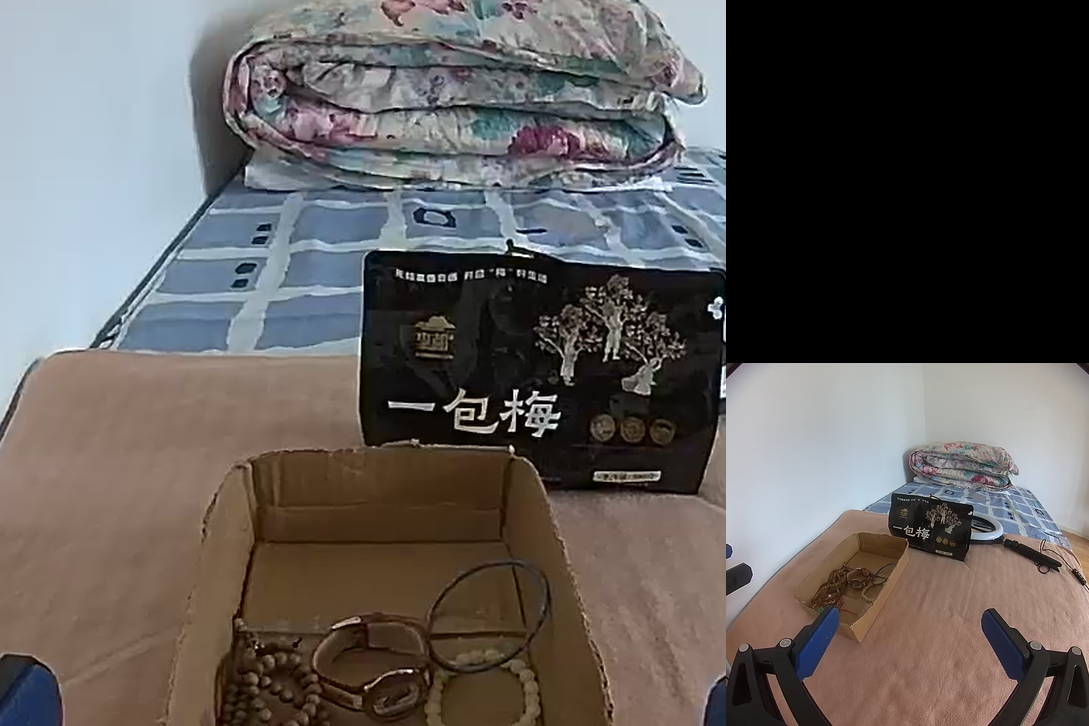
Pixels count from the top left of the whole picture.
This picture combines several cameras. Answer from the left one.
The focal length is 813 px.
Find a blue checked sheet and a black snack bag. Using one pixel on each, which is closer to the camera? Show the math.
Blue checked sheet: pixel (318, 258), depth ≈ 95.6 cm
Black snack bag: pixel (541, 367), depth ≈ 51.1 cm
Compare the depths: 51.1 < 95.6
Closer: black snack bag
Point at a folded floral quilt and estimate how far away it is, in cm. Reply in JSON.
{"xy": [464, 80], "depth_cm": 113.9}
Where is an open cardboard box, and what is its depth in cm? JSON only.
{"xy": [573, 649], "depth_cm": 34.8}
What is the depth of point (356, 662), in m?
0.404
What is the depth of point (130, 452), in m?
0.575
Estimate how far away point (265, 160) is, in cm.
119.5
